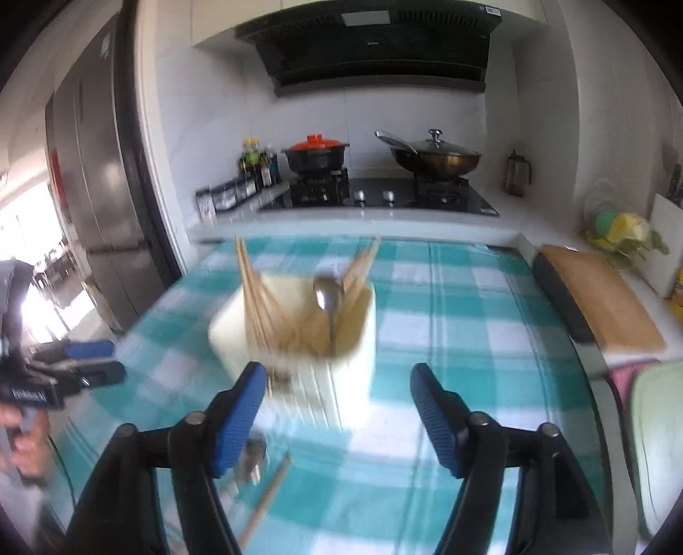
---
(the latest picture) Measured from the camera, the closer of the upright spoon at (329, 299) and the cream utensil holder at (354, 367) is the cream utensil holder.
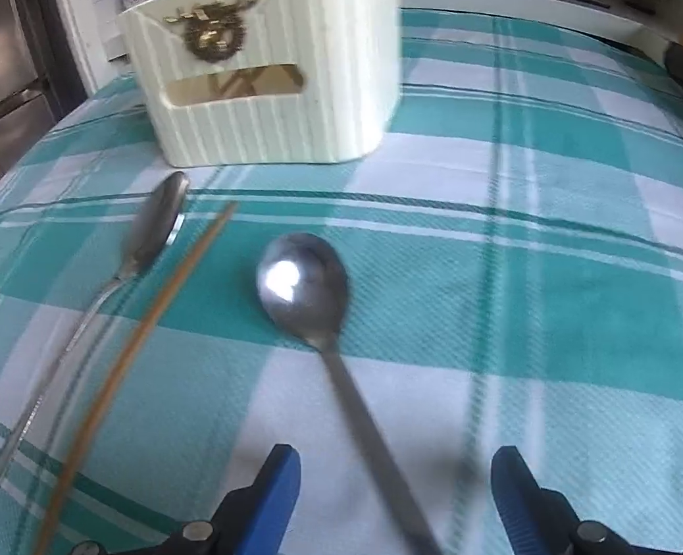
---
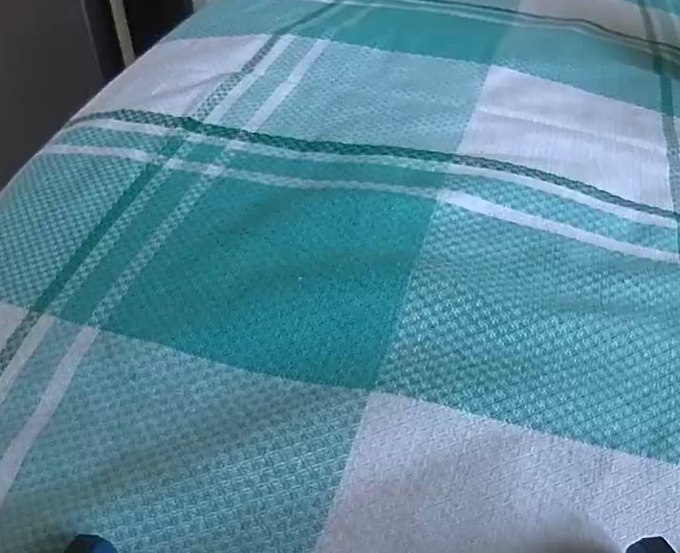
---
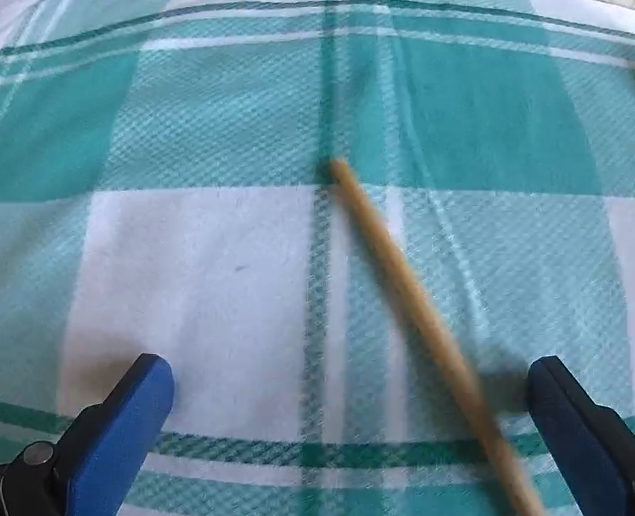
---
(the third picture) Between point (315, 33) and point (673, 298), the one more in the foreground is point (673, 298).
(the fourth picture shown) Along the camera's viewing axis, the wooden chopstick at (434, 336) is 11.4 cm out.
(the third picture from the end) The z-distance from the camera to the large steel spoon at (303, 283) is 15.7 cm.
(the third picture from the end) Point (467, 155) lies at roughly 23.5 cm from the camera.
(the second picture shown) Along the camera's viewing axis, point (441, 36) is 43.8 cm out.
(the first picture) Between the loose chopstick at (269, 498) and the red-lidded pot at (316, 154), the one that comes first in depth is the loose chopstick.
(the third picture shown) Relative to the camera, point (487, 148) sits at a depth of 19.8 cm.
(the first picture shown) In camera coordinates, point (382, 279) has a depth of 51.6 cm.
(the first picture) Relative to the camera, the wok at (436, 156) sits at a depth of 64.8 cm.
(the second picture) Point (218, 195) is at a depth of 23.4 cm.
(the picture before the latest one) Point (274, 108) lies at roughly 22.1 cm from the camera.
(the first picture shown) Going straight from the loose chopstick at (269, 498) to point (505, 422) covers 28.5 cm.
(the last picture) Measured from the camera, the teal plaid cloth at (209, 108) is 14.8 cm away.
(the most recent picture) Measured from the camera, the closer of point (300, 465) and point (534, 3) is point (300, 465).
